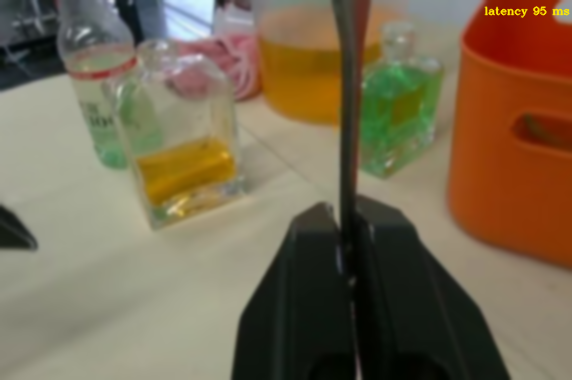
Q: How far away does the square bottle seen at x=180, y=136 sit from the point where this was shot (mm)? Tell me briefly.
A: Around 364 millimetres.
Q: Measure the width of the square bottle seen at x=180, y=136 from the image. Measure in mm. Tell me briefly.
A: Somewhere near 89 millimetres.
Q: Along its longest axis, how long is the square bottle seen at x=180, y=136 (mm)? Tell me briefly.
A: Looks like 145 millimetres.
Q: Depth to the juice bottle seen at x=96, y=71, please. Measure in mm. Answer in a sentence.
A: I'd say 407 millimetres.
